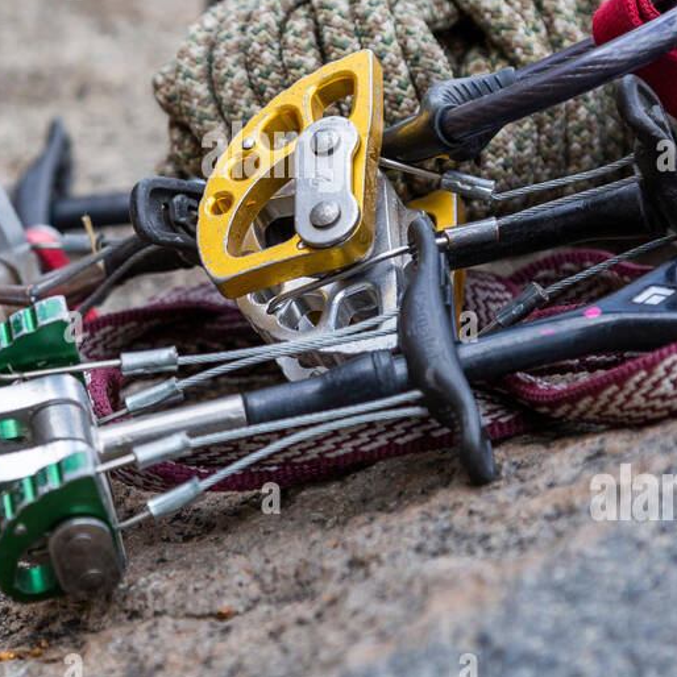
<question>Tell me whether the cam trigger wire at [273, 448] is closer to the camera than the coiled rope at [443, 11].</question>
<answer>Yes.</answer>
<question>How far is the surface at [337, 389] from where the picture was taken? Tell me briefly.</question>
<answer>15.0 inches, roughly.</answer>
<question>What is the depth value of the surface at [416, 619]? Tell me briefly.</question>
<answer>About 13.6 inches from the camera.</answer>
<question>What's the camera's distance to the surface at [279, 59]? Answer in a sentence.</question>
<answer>I'd say 17.3 inches.</answer>
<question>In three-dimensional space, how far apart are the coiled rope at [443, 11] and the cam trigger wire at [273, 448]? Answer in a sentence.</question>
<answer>It's about 4.7 inches.</answer>
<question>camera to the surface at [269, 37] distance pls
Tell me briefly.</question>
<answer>17.4 inches from the camera.</answer>
